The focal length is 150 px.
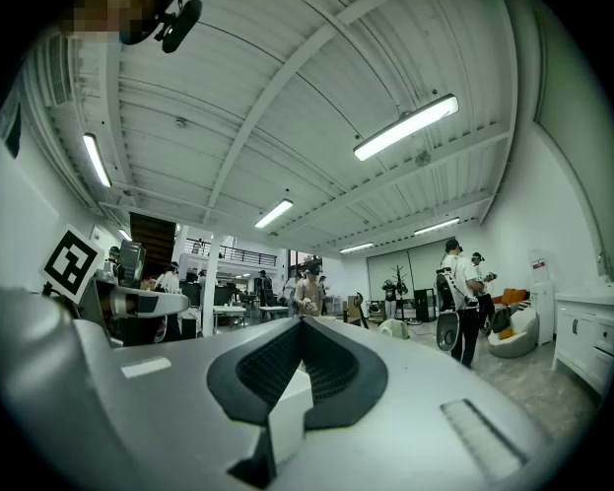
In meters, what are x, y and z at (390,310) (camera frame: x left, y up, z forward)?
(-2.721, -2.093, 4.276)

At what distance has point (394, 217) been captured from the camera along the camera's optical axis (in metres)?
3.413

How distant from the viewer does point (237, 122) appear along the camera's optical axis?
1.267 metres

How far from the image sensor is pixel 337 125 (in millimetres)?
1378

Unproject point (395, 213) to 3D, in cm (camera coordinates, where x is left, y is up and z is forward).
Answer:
(-210.3, 75.6, 320.9)

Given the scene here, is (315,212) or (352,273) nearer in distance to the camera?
(315,212)

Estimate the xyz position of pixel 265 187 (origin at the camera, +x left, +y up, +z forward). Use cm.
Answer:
(70.4, 98.6, 239.7)

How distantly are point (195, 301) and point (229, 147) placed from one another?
10.629ft

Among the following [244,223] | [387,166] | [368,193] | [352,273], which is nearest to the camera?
[387,166]

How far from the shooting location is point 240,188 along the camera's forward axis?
7.791 feet

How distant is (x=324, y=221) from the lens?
362.6 centimetres

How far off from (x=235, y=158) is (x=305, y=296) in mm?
2163

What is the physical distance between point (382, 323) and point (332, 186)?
2182 mm

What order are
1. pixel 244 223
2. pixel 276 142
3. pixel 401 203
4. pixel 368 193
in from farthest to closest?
pixel 244 223, pixel 401 203, pixel 368 193, pixel 276 142

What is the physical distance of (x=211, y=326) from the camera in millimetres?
2738

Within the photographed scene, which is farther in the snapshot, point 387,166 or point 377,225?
point 377,225

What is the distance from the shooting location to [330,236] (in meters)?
4.593

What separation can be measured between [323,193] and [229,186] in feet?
5.467

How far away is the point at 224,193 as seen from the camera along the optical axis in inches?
96.51

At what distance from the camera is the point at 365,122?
131.2 centimetres

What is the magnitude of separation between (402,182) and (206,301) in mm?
4582

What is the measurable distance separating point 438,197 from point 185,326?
5646mm

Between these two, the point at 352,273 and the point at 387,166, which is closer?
the point at 387,166
